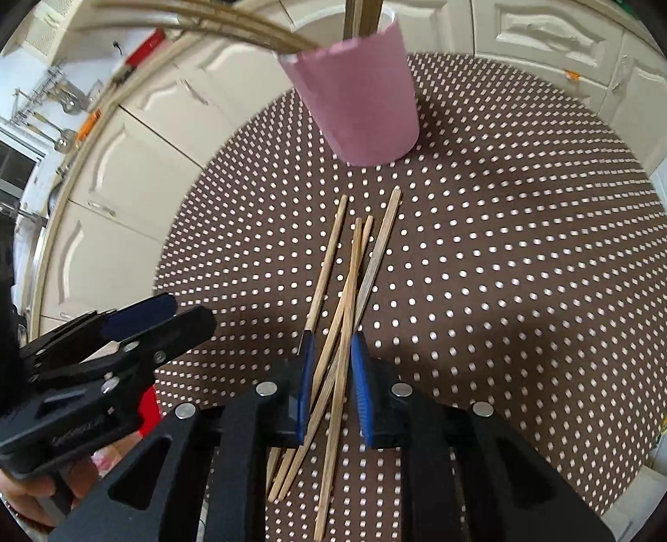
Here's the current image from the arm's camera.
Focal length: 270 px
What is the distance between the camera and the surface at column 121, row 197?
0.764 m

Depth of the surface at column 355, row 260 from the viewer?
0.167 m

So how far away from us is the surface at column 267, row 416 in this picture?
0.072 m

What distance is the surface at column 185, row 83 from the camera at?
0.594 m

farther from camera: the surface at column 277, row 387 than the surface at column 351, row 328?
No

How far off is the surface at column 113, row 350 from whoever took this picture?
0.070 m

